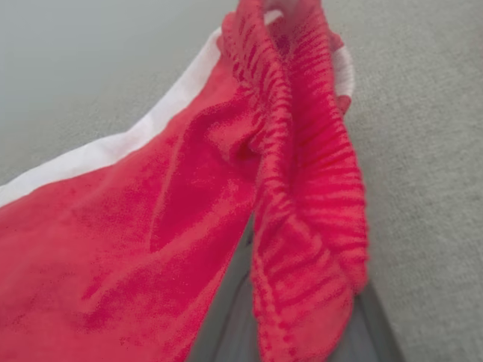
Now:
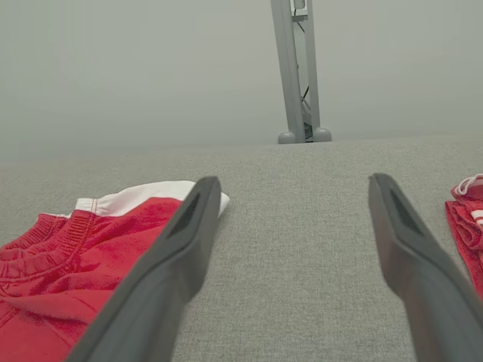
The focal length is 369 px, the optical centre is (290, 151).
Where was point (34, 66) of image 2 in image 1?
out of view
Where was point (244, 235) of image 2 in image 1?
hidden
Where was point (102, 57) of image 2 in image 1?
out of view
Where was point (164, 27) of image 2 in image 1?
out of view
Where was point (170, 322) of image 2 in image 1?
on the gripper
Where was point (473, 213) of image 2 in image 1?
out of view
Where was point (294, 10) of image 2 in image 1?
out of view
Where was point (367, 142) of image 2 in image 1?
out of view
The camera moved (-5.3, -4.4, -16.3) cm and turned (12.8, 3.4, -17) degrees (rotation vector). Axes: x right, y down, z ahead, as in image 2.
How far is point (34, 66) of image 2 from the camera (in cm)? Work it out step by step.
Match in image 1: out of view, so can't triangulate
Depth by eye ≈ 75.7 cm
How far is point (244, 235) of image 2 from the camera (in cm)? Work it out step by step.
Match in image 1: hidden, so can't triangulate
Depth by eye ≈ 34.6 cm
